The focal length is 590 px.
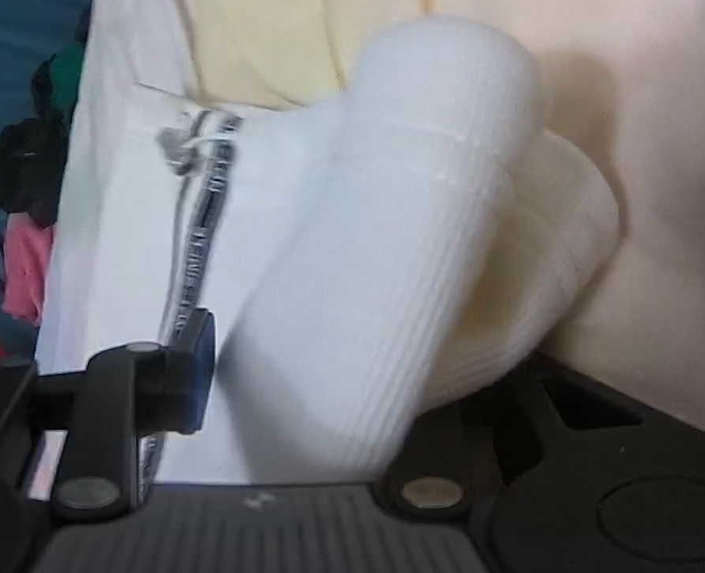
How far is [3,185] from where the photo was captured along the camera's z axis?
47.32 inches

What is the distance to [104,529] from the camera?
53mm

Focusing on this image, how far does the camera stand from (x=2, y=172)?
1.171m

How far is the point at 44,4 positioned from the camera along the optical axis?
4.045 feet

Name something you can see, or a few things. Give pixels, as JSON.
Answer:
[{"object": "drawstring", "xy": [202, 184]}]

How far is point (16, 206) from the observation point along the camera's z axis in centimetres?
120.7
